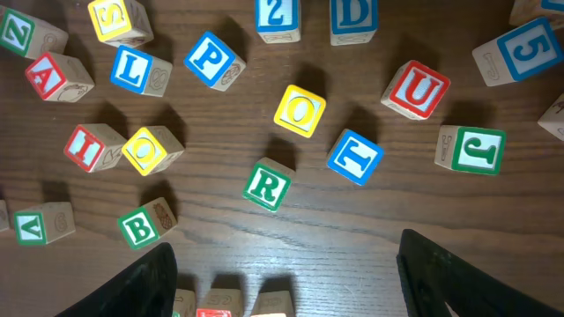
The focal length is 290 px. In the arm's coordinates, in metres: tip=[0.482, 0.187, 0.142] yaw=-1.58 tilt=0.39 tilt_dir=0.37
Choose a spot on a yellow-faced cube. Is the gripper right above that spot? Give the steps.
Yellow-faced cube: pixel (302, 105)
Spot straight below the gripper: (306, 186)
Gap right in the picture ~ -0.001 m
Gap up in the picture ~ 0.064 m
Picture right, in the arm's axes = (cos(yaw), sin(yaw)) = (cos(-1.58), sin(-1.58)) = (-0.009, -1.000)
Picture up, in the arm's axes = (-sin(yaw), cos(yaw)) = (1.000, -0.009)
Move = gap right * picture right + gap up * picture up = -0.001 * (-0.009, -1.000) + 0.064 * (1.000, -0.009) = (0.064, 0.000) m
New position = tip + move = (0.482, 0.187) + (0.064, 0.000) = (0.546, 0.187) m
Distance to move = sqrt(0.064**2 + 0.000**2) = 0.064 m
Lined up (within 0.02 m)? 0.064 >= 0.02, so no
